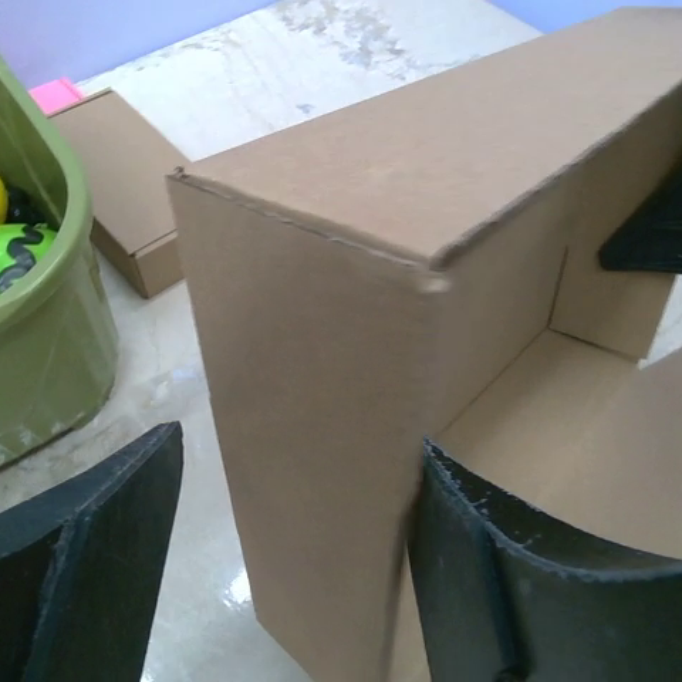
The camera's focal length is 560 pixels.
Input: Poking the green ball at (2, 252) so it moves toward the image's vertical centre line: right or left side?
Output: Left
Input: Would turning the camera to the right make the box at (125, 155) drift toward the edge of the frame?
Output: Yes
